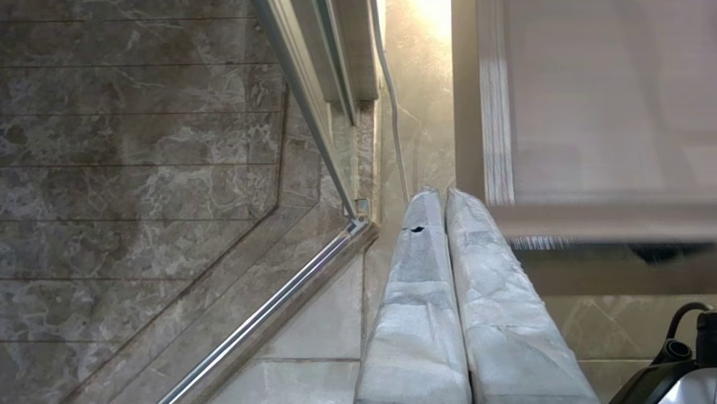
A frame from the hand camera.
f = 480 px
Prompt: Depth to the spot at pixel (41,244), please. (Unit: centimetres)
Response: 63.8 centimetres

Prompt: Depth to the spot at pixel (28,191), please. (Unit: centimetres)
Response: 66.5 centimetres

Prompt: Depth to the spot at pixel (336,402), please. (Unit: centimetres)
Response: 56.2 centimetres

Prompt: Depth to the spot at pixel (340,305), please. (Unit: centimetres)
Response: 60.5 centimetres

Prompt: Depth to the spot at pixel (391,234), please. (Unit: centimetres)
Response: 63.3 centimetres

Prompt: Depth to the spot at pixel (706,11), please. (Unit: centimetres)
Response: 41.7 centimetres

